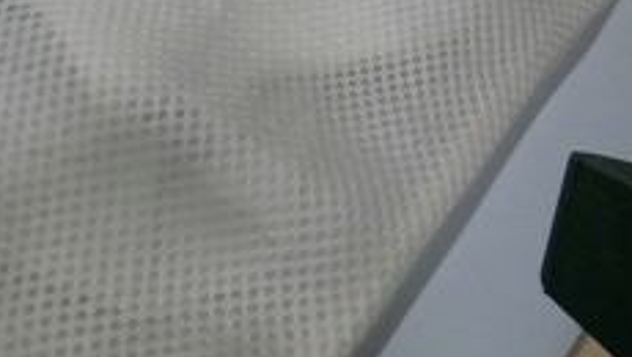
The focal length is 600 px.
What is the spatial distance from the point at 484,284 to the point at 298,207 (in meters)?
0.062

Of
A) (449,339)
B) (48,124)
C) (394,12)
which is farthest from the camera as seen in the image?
(394,12)

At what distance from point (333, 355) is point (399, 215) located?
0.045m

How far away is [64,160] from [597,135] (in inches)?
6.69

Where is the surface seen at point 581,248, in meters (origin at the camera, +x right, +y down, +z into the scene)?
(0.037, 0.010, 0.093)

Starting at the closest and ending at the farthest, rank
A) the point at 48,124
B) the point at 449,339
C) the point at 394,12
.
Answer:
the point at 48,124, the point at 449,339, the point at 394,12

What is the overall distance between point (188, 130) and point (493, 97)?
0.315 ft

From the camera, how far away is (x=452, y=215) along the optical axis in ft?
0.593

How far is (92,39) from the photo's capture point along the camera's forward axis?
0.546ft

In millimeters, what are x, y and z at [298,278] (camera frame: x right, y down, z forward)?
(-5, 26, 157)

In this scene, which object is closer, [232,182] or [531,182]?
[232,182]

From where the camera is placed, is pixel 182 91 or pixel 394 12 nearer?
pixel 182 91

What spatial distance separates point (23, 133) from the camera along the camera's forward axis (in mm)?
150

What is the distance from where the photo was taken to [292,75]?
18.6cm

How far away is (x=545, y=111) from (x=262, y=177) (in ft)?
0.349

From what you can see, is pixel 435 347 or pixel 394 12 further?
pixel 394 12

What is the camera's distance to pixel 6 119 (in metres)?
0.150

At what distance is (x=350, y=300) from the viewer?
158 millimetres

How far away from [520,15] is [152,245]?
145mm

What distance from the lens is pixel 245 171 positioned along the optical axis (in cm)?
16.5

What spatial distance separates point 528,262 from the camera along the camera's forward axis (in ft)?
0.624

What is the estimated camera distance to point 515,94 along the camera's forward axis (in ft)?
0.655

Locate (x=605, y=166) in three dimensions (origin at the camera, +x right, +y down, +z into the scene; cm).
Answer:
(3.9, -0.2, 8.9)
